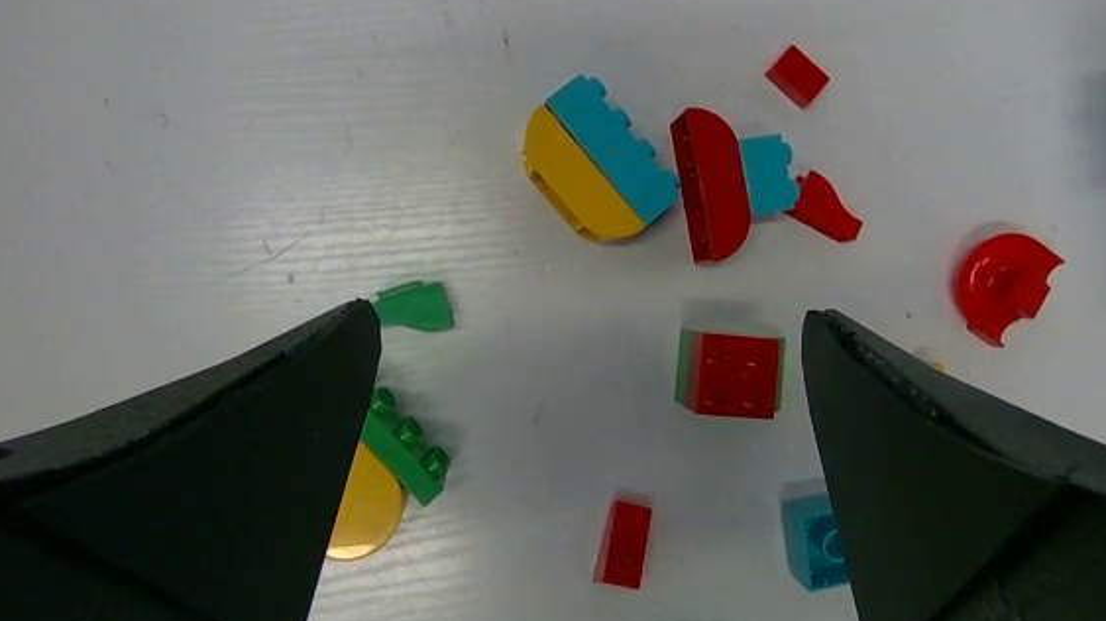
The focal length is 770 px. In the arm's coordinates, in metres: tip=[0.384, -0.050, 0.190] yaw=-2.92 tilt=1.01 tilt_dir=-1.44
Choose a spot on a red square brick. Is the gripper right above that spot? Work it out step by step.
Red square brick: pixel (733, 372)
Where the gripper would land: (541, 322)
Offset right in the picture ≈ 0.074 m
Offset up in the picture ≈ -0.018 m
Picture right, in the arm's axes = (cos(yaw), sin(yaw)) = (cos(-2.92), sin(-2.92)) = (-0.976, -0.220)
Picture up, in the arm's axes = (-sin(yaw), cos(yaw)) = (0.220, -0.976)
Move = offset right × picture right + offset up × picture up = 0.074 × (-0.976, -0.220) + (-0.018) × (0.220, -0.976) = (-0.076, 0.001) m
Target = tip + move = (0.384, -0.050) + (-0.076, 0.001) = (0.308, -0.049) m
Distance to move = √((-0.076)² + 0.001²) = 0.076 m
Lined up (within 0.02 m)? 0.076 ≥ 0.02, so no
